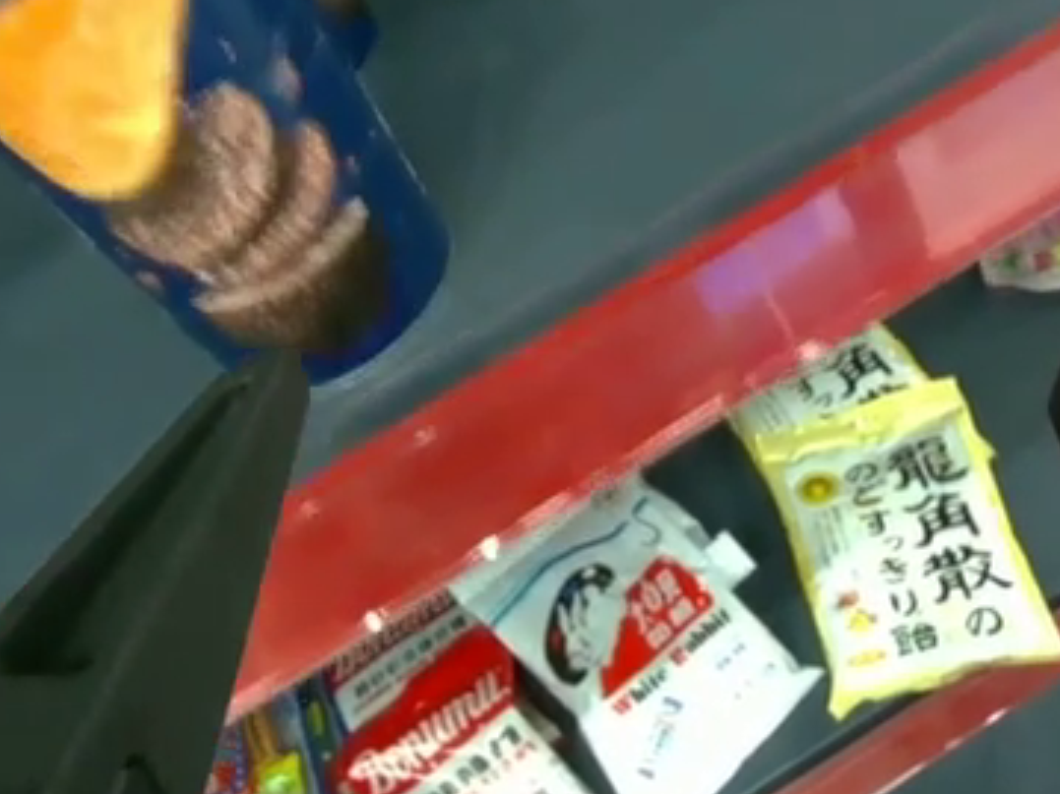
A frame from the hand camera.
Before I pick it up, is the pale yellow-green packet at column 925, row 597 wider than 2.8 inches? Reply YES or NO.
YES
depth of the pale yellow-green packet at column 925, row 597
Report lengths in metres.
The camera is 0.559 metres from the pale yellow-green packet at column 925, row 597.
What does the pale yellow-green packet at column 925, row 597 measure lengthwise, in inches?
Probably 7.1 inches.
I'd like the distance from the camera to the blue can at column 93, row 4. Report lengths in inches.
Depth: 6.0 inches.
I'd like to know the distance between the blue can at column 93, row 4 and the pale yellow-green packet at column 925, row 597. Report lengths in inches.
Roughly 20.1 inches.
